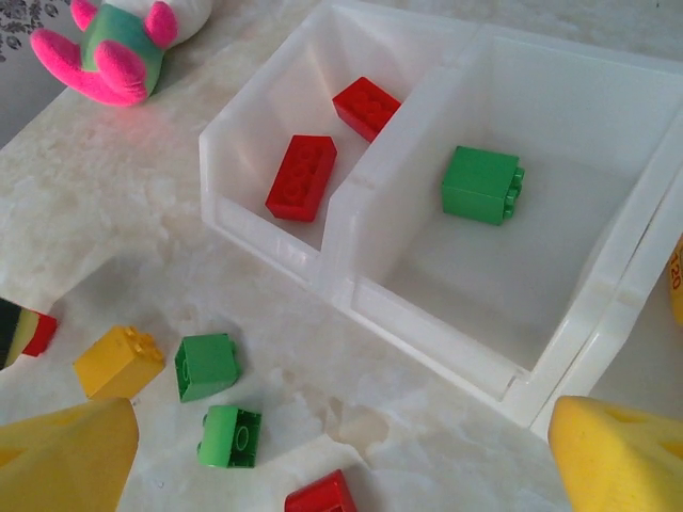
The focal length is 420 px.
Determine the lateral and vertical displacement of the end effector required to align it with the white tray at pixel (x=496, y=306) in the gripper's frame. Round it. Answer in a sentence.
The alignment correction needed for the white tray at pixel (x=496, y=306) in the gripper frame is 9 centimetres to the right and 6 centimetres down.
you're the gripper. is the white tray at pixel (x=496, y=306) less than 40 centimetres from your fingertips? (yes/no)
yes
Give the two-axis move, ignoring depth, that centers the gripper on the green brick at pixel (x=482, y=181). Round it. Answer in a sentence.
Depth aside, aligning with the green brick at pixel (x=482, y=181) needs a move of 8 centimetres to the right and 1 centimetre up.
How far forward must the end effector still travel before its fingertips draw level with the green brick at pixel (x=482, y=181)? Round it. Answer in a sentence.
The forward distance from the fingertips along the approach axis to the green brick at pixel (x=482, y=181) is 17 centimetres.
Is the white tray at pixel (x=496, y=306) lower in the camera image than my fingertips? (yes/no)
No.
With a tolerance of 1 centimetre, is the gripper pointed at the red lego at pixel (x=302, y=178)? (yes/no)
no
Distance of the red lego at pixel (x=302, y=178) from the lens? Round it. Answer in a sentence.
The camera sees the red lego at pixel (x=302, y=178) at a depth of 30 centimetres.
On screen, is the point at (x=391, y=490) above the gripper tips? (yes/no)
No.
